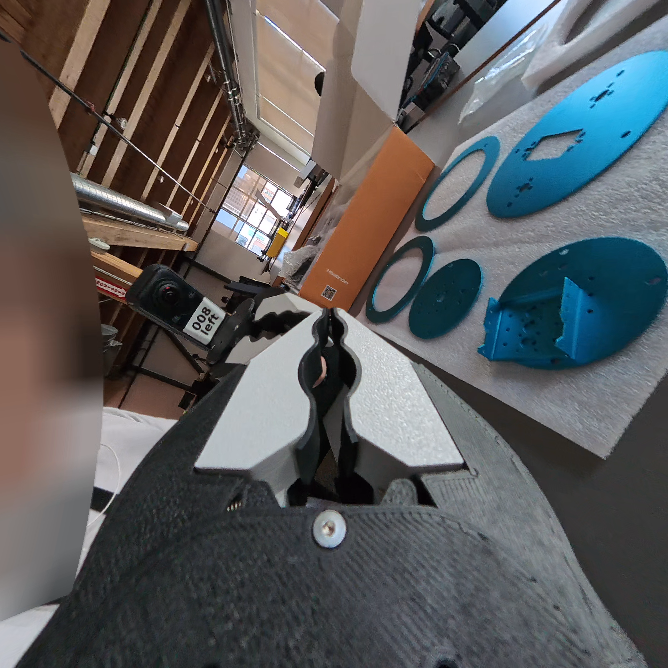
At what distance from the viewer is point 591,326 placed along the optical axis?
0.14m

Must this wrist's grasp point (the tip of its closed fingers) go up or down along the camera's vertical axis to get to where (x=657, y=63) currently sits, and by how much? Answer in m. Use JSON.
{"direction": "up", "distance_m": 0.154}

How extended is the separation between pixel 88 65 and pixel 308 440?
507.5 centimetres

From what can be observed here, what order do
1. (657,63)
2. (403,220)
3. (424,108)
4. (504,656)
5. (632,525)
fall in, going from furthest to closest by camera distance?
(424,108)
(403,220)
(657,63)
(632,525)
(504,656)

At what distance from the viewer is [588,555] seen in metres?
0.11

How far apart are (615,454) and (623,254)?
9.7cm

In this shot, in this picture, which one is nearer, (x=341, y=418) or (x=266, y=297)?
(x=266, y=297)

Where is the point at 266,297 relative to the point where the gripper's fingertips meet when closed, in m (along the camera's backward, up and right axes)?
(-0.101, 0.020, -0.060)

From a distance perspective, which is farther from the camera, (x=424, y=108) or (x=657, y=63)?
(x=424, y=108)

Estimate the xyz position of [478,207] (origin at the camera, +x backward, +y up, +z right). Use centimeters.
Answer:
(-27.0, 12.1, 13.9)

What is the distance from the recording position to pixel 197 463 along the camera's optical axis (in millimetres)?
65

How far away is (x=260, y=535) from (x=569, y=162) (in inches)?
11.03

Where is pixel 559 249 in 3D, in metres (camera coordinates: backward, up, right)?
(-0.171, 0.052, 0.138)

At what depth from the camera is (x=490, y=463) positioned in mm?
65

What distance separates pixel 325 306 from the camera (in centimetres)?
44.5

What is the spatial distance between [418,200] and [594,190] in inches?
11.22

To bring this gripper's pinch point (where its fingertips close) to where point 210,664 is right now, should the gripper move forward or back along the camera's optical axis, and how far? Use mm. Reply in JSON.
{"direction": "back", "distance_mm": 116}

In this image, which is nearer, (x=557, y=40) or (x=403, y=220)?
(x=557, y=40)

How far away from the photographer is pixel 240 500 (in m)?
0.06

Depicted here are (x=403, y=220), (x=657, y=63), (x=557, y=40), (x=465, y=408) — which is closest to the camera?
(x=465, y=408)

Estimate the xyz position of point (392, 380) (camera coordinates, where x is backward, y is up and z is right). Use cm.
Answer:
(-8.8, -1.5, 1.8)

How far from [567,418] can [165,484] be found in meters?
0.16

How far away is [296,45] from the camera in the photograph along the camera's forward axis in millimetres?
4711

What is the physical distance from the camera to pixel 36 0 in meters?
2.42

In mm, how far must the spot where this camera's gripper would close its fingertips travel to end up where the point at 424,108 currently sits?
748

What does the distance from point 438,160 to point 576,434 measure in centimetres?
44.0

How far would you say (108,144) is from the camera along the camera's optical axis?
374.9 centimetres
